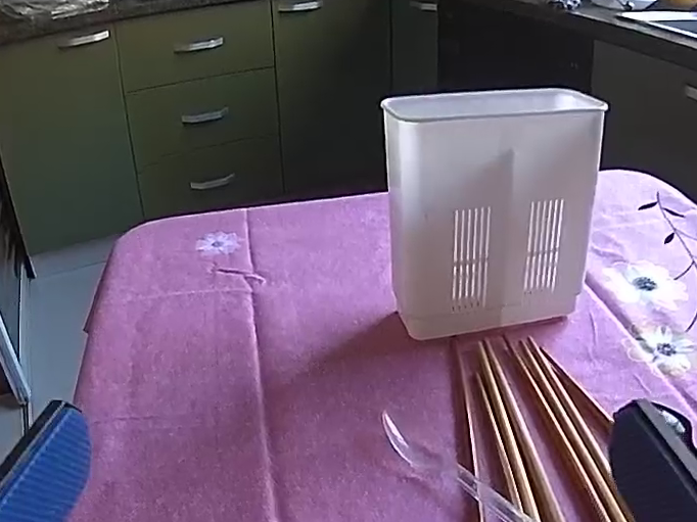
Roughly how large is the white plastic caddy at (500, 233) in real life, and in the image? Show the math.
Physical size ≈ 16.4 cm
Opposite edges: (493, 91), (506, 325)
Size in the image = √((506 - 493)² + (325 - 91)²) = 234 px
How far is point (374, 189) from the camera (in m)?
2.23
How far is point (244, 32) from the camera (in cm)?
178.3
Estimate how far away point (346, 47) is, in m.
1.94
